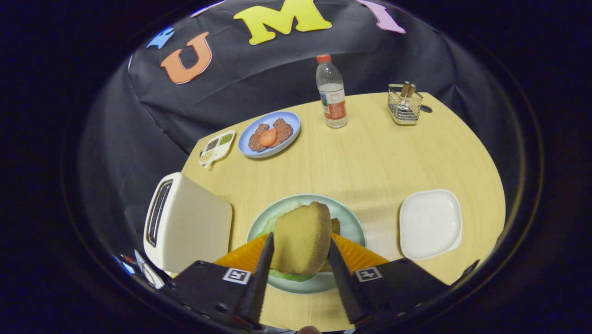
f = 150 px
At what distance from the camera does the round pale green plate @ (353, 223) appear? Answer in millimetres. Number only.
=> 214
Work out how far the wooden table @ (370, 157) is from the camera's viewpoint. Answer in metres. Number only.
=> 0.307
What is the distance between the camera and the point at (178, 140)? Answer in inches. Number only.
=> 28.2
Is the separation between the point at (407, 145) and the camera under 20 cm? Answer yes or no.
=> No
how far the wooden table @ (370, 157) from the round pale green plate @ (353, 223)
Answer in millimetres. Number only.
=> 172
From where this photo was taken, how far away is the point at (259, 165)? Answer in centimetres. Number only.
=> 39.2
